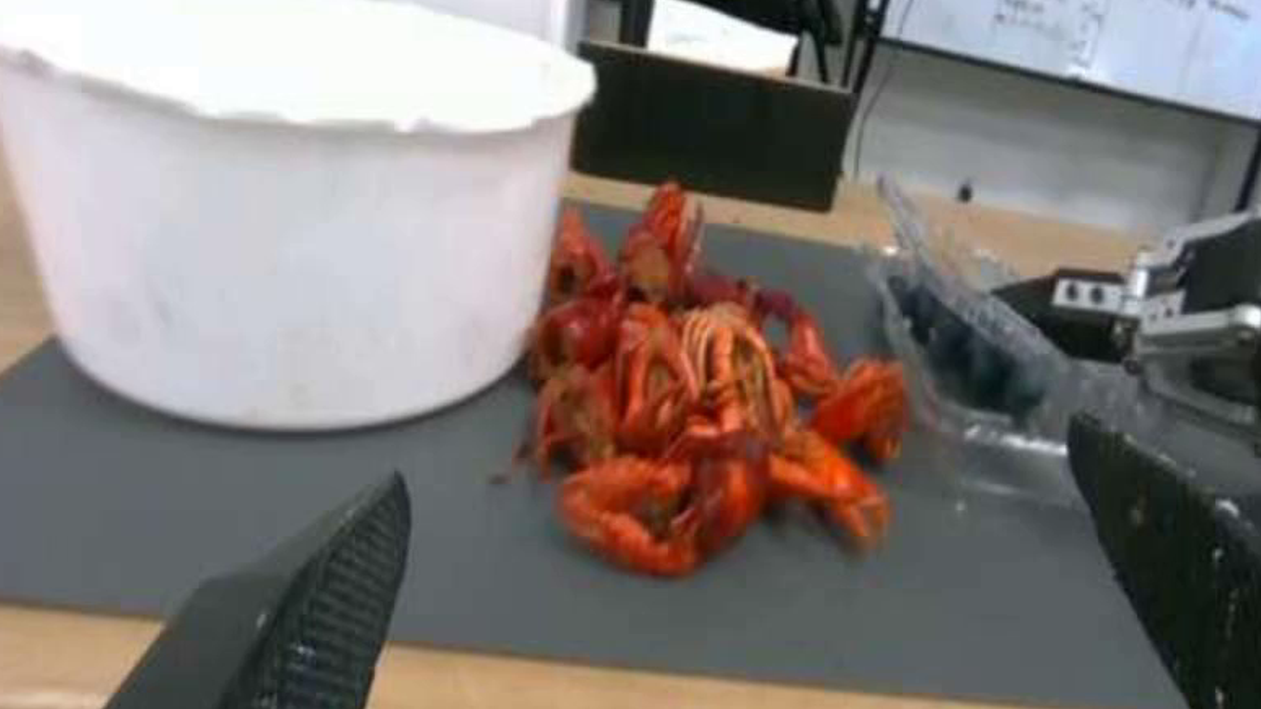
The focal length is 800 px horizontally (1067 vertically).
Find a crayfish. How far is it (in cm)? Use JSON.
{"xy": [670, 414], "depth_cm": 27.2}
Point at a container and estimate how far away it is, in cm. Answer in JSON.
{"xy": [290, 191], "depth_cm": 23.5}
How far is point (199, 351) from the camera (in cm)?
25.6
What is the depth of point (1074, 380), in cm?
31.6
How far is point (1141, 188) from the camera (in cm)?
296.8
